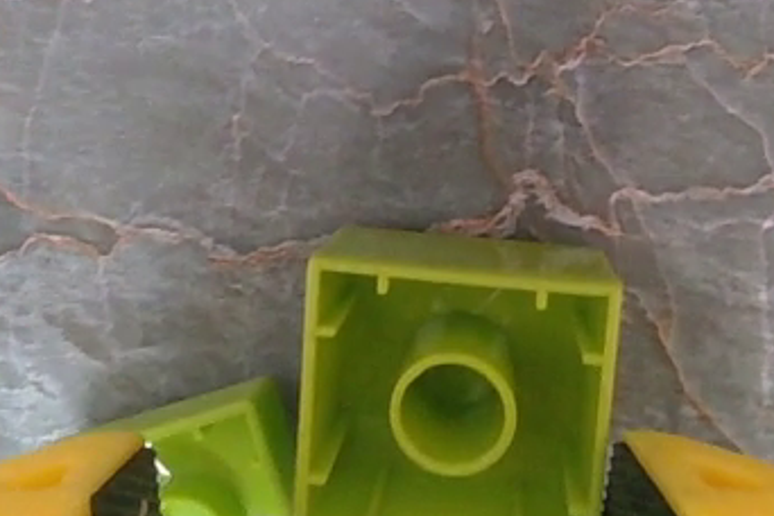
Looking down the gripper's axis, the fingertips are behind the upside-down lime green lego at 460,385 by 9 mm.
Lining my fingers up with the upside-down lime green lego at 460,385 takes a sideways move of 9 mm right.
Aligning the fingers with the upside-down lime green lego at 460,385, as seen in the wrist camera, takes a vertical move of 4 mm up.
